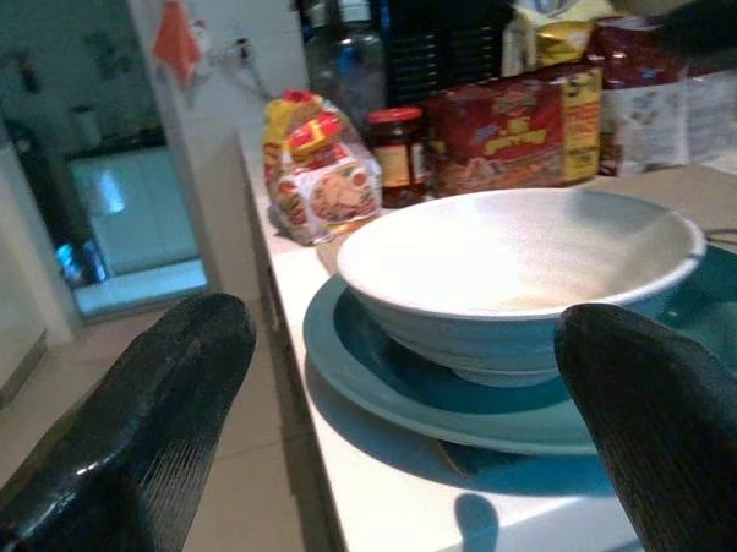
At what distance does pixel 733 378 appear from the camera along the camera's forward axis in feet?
0.221

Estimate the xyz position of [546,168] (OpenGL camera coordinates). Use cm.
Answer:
(19.5, 11.8, -54.4)

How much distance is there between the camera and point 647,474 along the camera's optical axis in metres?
0.073

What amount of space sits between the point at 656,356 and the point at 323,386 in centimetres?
21.2

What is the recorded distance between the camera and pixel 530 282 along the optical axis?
0.939ft

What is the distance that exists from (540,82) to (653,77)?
0.399 ft

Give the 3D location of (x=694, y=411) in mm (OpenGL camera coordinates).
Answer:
(42, -17, -64)

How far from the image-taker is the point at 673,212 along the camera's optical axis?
0.752 feet

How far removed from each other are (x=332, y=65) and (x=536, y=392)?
1.539 feet

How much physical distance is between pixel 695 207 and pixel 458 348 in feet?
1.204

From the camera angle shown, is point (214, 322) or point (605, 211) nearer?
point (214, 322)

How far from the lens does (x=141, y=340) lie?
0.076 m

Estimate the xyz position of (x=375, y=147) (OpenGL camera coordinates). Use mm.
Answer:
(8, 145, -561)

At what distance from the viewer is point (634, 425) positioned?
76 mm

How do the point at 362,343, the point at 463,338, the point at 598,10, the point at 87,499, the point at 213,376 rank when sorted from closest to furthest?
the point at 87,499
the point at 213,376
the point at 463,338
the point at 362,343
the point at 598,10

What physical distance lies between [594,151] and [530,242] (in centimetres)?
32.8

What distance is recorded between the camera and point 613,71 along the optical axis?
534 millimetres

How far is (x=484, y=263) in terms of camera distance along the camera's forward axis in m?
0.297

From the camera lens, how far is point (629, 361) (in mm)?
78

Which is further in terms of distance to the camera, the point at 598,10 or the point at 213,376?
the point at 598,10

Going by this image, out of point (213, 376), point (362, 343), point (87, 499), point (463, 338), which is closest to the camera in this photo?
point (87, 499)

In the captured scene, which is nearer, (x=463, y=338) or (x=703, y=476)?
(x=703, y=476)

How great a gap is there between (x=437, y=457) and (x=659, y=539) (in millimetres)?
145
